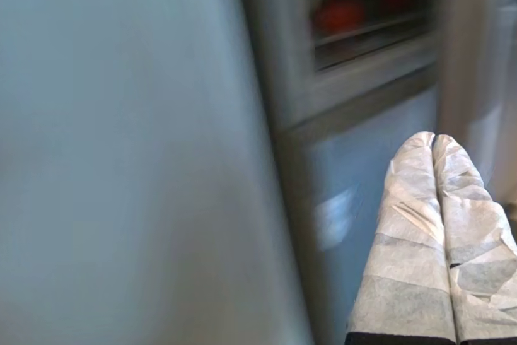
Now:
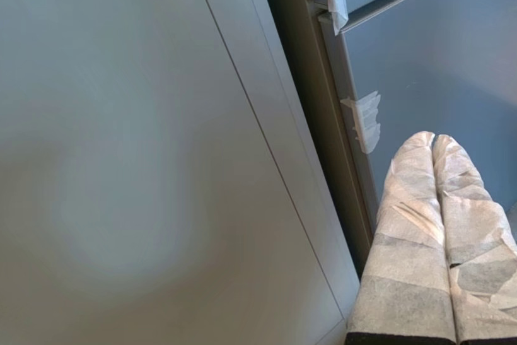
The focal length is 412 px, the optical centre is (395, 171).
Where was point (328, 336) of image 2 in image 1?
out of view
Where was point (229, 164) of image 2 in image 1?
[203, 253]
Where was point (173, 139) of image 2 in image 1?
[155, 229]
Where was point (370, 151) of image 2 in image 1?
[335, 243]
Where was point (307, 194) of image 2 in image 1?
[271, 280]
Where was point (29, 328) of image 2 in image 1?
out of view
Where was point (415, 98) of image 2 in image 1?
[379, 197]
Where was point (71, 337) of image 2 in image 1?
out of view
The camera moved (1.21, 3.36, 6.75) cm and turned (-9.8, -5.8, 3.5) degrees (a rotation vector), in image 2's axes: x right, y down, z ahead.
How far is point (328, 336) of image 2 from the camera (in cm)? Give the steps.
In image 1: out of view, so can't triangulate
Depth by eye ≈ 92.2 cm
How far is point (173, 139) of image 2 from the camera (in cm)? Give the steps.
In image 1: (155, 229)
Lens distortion: small
Without the rotation = (155, 229) rotated by (9.8, 5.8, -3.5) degrees = (212, 169)
Disparity in x = 212 - 173 = 39 px
Pixels from centre = 212 - 395 = -183 px
Depth = (focal length * move right - pixels from centre * move ahead) / disparity = (412 * 1.21 - (-183) * 6.75) / 39 = (498.52 - (-1235.25)) / 39 = 1733.77 / 39 = 44.5 cm
